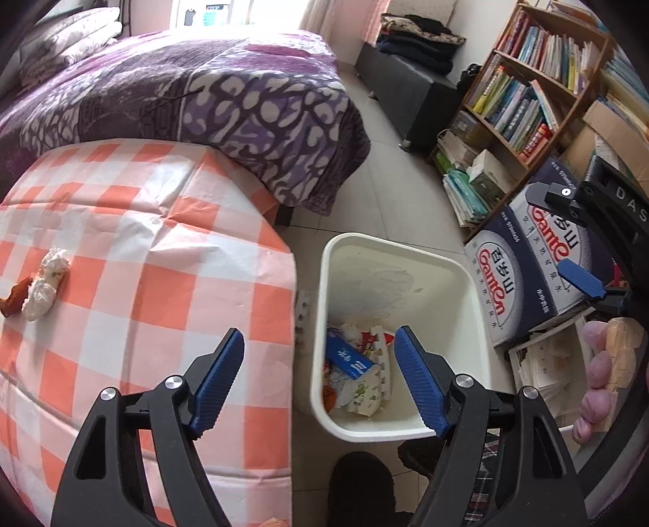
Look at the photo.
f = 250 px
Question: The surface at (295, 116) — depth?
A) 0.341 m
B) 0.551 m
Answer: A) 0.341 m

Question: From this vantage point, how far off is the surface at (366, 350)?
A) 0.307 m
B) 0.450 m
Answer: B) 0.450 m

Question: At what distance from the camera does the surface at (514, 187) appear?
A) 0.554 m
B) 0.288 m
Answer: A) 0.554 m

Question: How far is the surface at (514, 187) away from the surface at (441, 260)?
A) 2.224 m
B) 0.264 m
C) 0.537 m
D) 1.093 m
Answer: C) 0.537 m

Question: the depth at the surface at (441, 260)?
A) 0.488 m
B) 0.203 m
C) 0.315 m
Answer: C) 0.315 m

